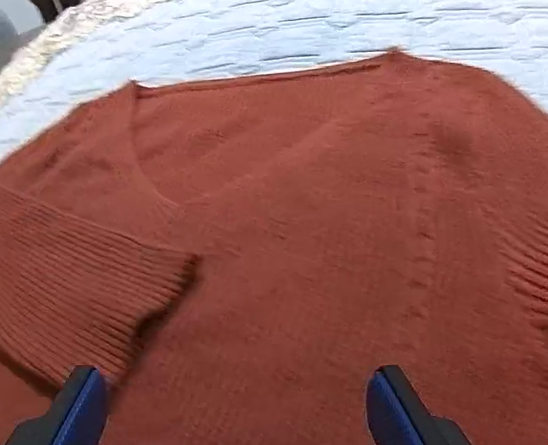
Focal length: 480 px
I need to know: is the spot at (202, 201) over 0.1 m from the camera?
yes

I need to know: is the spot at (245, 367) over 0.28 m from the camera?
no

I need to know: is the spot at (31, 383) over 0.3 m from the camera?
no

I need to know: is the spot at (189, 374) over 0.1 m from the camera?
yes

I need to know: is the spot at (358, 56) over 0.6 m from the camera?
no

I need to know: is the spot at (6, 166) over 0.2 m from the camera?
yes

